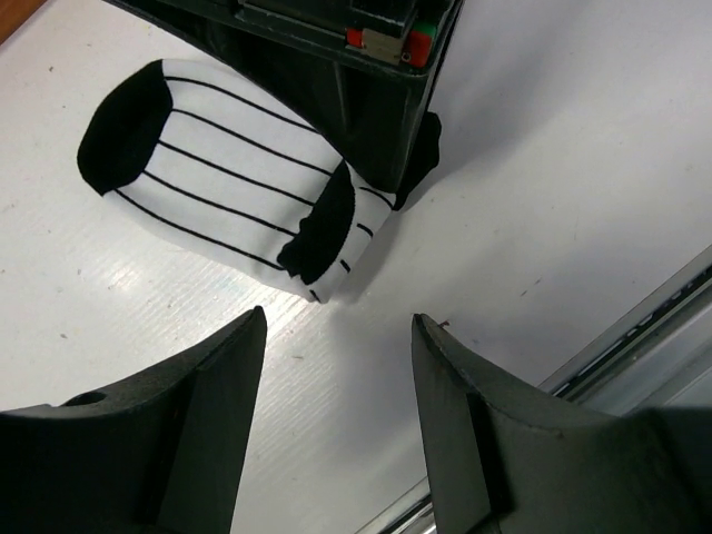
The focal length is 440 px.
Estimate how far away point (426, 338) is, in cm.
12.1
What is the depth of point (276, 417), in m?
0.203
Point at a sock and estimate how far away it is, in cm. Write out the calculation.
Position in the image: (196, 152)
Edges: (112, 92), (352, 267)
Span in the image = √((352 - 112)² + (267 - 92)²) = 297 px
Actual span ≈ 14.8 cm
Distance from the camera = focal length × actual span / span in the image = 440 × 14.8 / 297 = 21.9 cm
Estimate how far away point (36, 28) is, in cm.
23.6
